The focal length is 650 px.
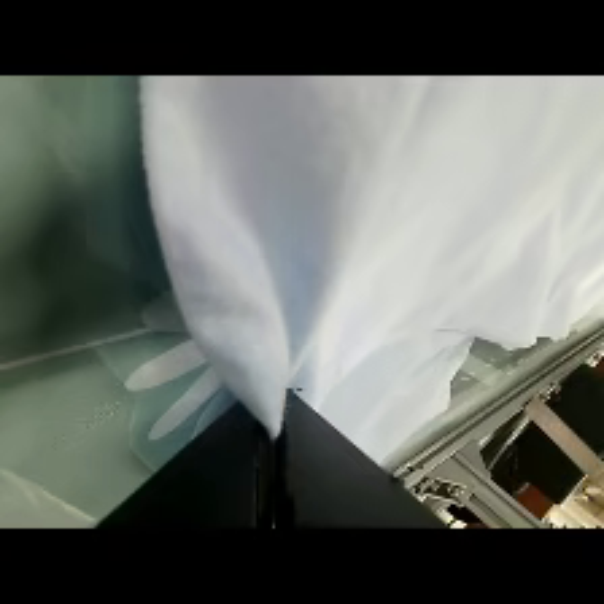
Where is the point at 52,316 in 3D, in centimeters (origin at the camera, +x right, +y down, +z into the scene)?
(-4.6, 0.1, 13.0)

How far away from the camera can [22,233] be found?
0.113 metres

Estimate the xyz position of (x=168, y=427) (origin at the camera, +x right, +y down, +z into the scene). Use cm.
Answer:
(-3.3, 3.3, 18.8)

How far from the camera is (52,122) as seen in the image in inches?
4.09

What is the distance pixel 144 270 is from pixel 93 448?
2.27 inches

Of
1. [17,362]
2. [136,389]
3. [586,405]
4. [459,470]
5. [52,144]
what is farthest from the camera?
[586,405]

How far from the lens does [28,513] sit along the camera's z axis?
16.8 centimetres

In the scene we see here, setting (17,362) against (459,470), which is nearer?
(17,362)

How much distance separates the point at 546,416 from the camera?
60.1 centimetres

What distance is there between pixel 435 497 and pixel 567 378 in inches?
10.08

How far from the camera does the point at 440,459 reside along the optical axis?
1.569 feet

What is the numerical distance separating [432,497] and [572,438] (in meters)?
0.197

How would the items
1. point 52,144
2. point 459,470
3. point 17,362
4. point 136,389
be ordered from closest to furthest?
point 52,144
point 17,362
point 136,389
point 459,470

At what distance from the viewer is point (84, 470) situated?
17.3 cm

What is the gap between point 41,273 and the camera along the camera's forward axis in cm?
12.2

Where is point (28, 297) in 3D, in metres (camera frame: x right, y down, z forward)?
(-0.048, -0.003, 0.123)

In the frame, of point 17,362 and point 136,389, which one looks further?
point 136,389

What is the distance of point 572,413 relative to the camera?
2.054 feet

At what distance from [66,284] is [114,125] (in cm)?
3.4

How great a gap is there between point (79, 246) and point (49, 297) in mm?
13

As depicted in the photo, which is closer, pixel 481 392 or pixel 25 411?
pixel 25 411

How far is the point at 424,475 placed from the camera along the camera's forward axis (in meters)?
0.463

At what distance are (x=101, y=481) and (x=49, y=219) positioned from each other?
9.3cm
